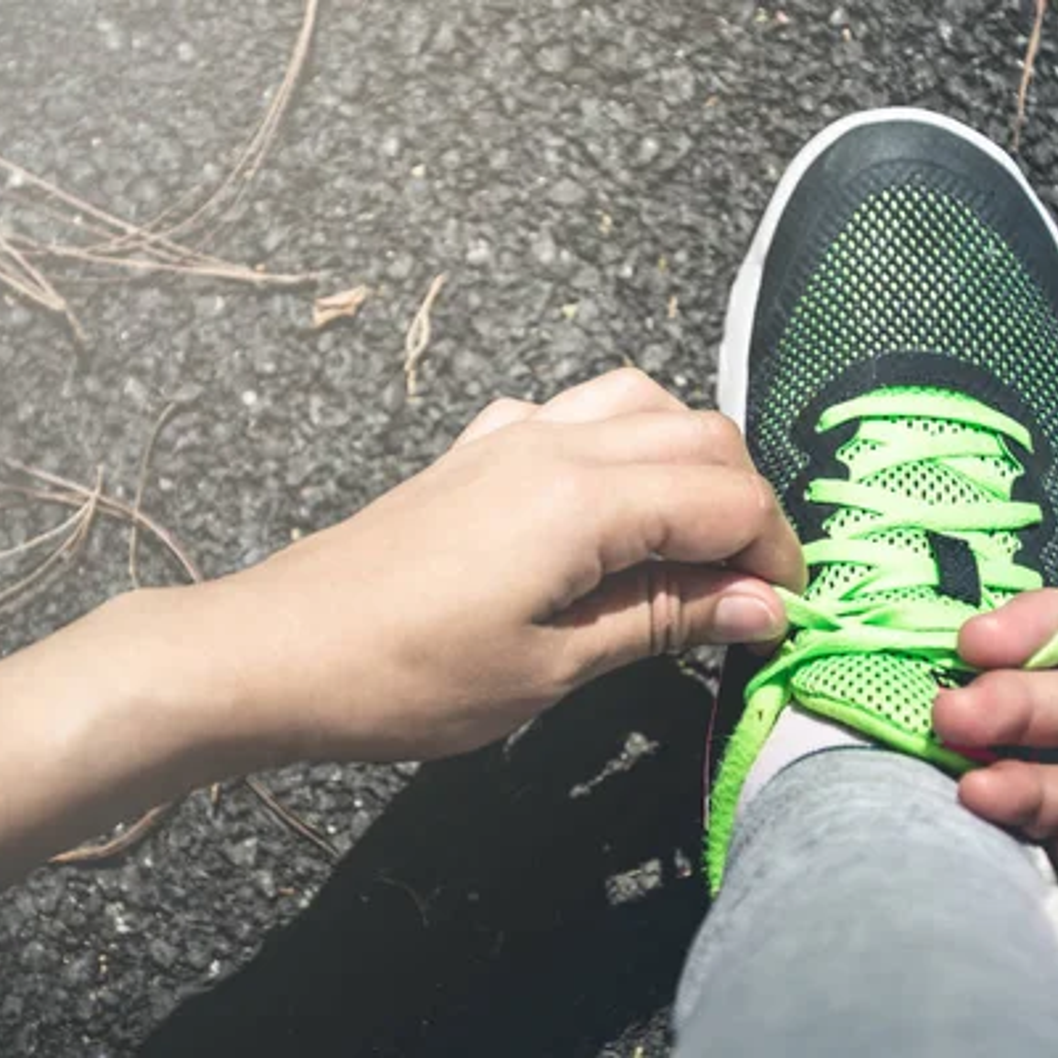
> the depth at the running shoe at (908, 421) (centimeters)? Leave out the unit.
47.1
